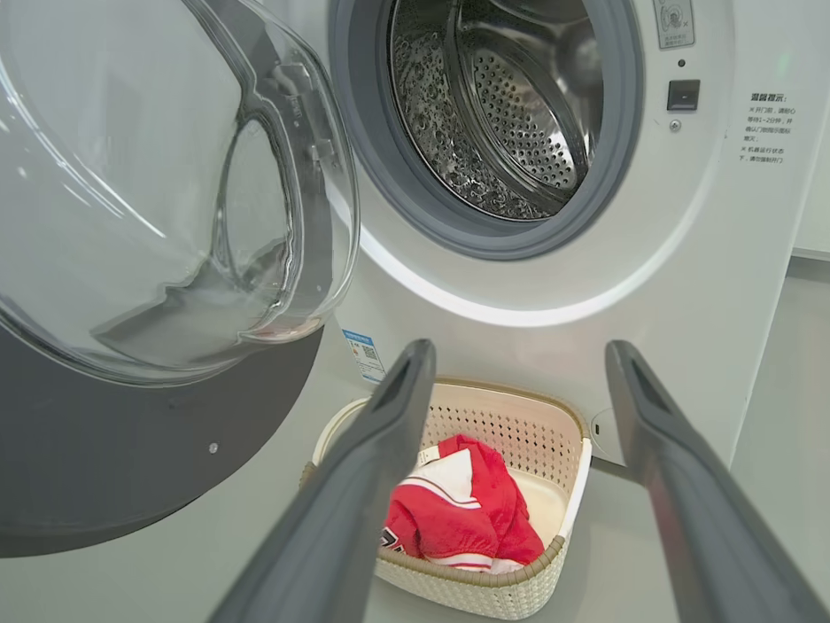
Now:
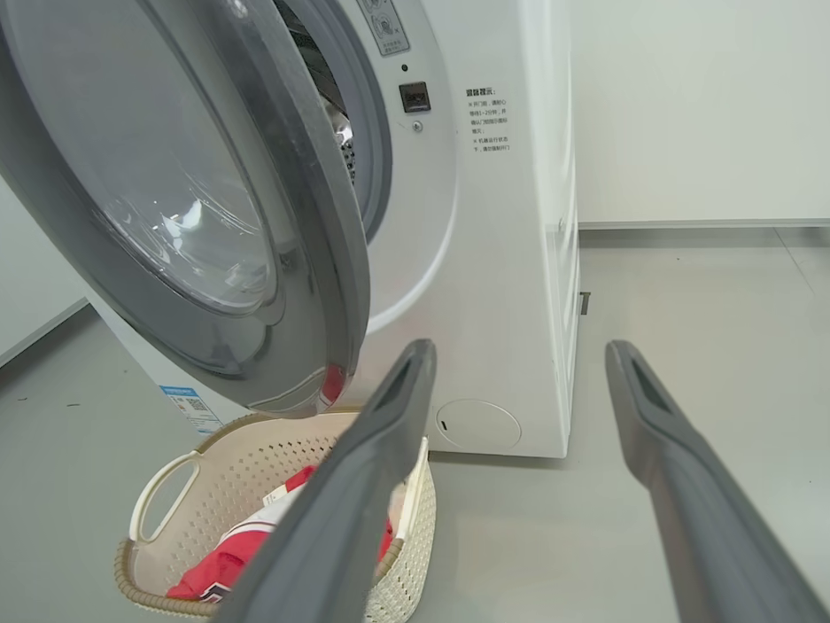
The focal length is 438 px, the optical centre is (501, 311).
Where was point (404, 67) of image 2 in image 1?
[681, 63]
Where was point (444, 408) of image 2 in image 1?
[601, 413]
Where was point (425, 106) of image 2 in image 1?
[691, 106]
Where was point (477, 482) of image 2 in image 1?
[617, 494]
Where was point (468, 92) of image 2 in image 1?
[753, 96]
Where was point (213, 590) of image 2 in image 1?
[383, 534]
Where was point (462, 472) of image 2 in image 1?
[609, 483]
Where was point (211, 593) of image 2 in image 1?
[382, 536]
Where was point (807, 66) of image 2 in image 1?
out of view
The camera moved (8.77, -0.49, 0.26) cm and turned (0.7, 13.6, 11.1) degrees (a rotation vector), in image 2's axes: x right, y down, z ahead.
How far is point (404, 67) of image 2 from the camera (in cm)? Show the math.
Same point in image 1: (681, 63)
Lens distortion: small
Corrected for the turn = (681, 63) rotated by (-0.7, -13.6, -11.1) degrees = (522, 64)
Disparity in x = 522 − 404 = 118 px
Pixels from centre = 522 − 501 = 21 px
Depth = (focal length × move right − pixels from centre × move ahead) / disparity = (438 × 8.77 − 21 × 0.26) / 118 = (3841.26 − 5.46) / 118 = 3835.8 / 118 = 32.5 cm
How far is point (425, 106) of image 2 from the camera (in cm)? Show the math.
Same point in image 1: (691, 106)
Lens distortion: small
Corrected for the turn = (691, 106) rotated by (-0.7, -13.6, -11.1) degrees = (538, 103)
Disparity in x = 538 − 425 = 113 px
Pixels from centre = 538 − 501 = 37 px
Depth = (focal length × move right − pixels from centre × move ahead) / disparity = (438 × 8.77 − 37 × 0.26) / 113 = (3841.26 − 9.62) / 113 = 3831.64 / 113 = 33.9 cm
